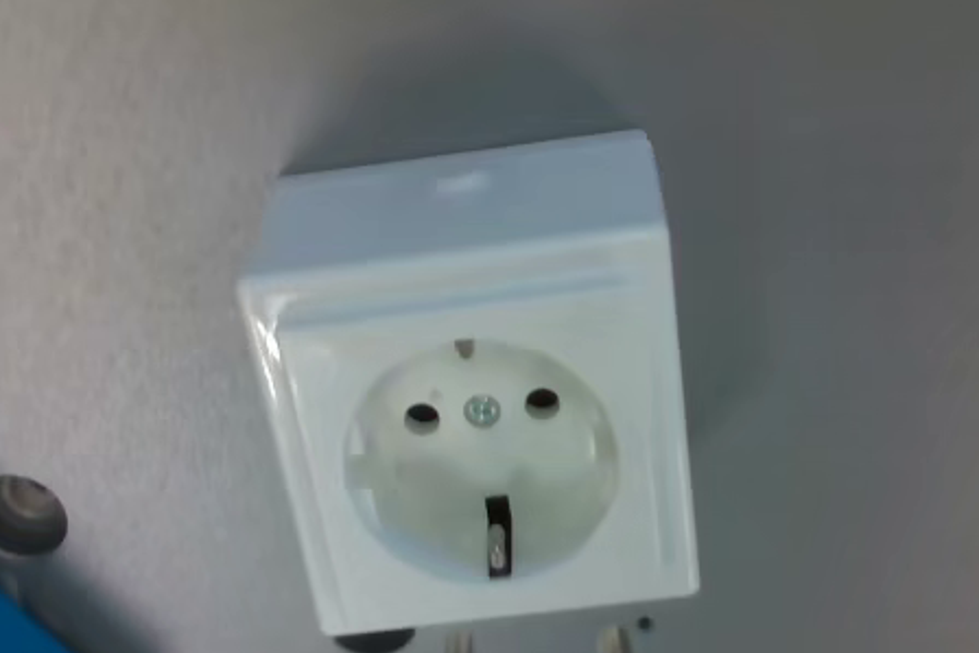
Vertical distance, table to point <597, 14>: 0.0 cm
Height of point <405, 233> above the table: 3.7 cm
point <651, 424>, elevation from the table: 5.1 cm
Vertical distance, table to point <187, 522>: 0.0 cm
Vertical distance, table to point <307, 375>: 5.1 cm
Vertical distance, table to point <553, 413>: 3.3 cm
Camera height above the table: 22.0 cm
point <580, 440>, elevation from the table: 3.9 cm
